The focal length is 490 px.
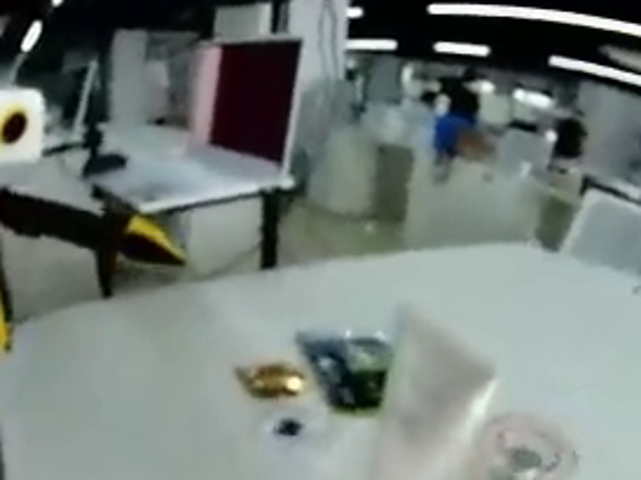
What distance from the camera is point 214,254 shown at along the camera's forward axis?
6.688ft

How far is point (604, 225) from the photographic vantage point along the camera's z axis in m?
1.653

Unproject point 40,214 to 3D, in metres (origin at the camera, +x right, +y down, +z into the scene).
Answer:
(-0.178, -0.027, 0.289)

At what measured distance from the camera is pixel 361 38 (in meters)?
4.890

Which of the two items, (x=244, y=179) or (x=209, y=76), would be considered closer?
(x=244, y=179)

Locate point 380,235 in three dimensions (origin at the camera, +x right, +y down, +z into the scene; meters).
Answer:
(0.449, -0.044, 3.759)

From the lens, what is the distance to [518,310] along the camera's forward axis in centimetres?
75.4

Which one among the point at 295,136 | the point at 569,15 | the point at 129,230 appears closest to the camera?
the point at 129,230

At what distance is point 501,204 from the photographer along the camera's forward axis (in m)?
2.781

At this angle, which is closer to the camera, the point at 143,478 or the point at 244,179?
the point at 143,478

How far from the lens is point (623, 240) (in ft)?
5.485

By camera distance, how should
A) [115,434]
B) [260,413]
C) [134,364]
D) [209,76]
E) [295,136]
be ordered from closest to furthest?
[115,434], [260,413], [134,364], [295,136], [209,76]

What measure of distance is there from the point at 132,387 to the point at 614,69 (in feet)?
15.939

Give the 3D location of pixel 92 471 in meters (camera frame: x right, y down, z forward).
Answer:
(-0.180, 0.174, 0.328)

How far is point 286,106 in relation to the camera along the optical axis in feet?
2.570

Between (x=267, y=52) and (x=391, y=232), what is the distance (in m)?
3.087

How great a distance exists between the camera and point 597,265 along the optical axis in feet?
5.739

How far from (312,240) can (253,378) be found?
2.967 metres

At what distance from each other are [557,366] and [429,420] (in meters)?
0.473

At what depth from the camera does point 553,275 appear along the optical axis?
0.983 m

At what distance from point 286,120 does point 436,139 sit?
2.629 meters

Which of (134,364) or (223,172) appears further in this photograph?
(223,172)
